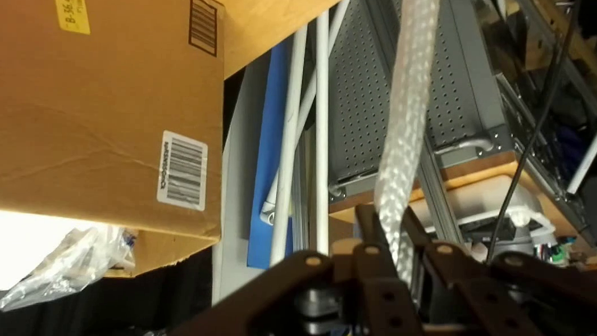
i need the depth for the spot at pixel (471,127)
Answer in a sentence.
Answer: The z-distance from the camera to the spot at pixel (471,127) is 97.7 centimetres.
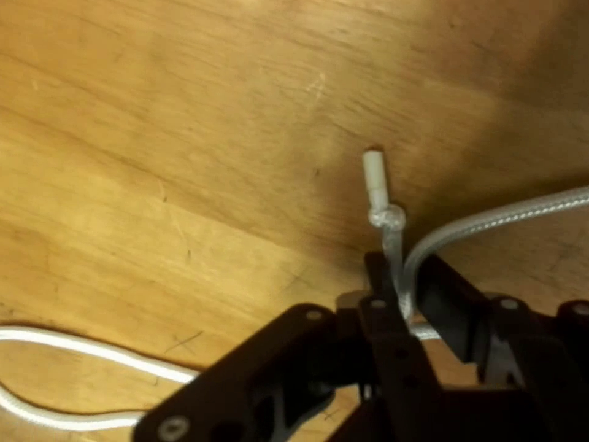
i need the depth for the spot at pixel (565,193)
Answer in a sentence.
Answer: The z-distance from the camera to the spot at pixel (565,193) is 14.5 centimetres.
